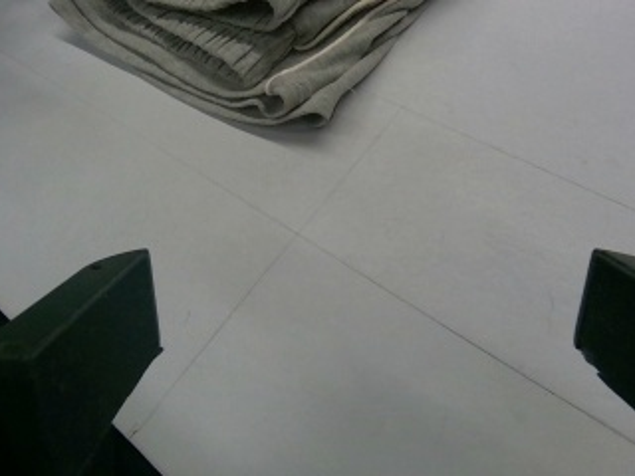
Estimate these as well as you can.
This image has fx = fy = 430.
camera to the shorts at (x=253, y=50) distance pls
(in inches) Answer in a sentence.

From where the picture was taken, the shorts at (x=253, y=50) is about 8.9 inches away.

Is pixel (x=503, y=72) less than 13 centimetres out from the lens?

No.

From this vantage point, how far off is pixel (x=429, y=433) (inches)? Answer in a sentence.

The depth of pixel (x=429, y=433) is 6.3 inches.

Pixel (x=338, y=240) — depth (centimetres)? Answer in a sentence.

The distance between the lens and pixel (x=338, y=240) is 20.1 centimetres.

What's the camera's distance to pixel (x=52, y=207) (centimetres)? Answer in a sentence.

Along the camera's viewing axis, pixel (x=52, y=207) is 22.9 centimetres out.

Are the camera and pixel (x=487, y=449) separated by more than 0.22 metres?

No.

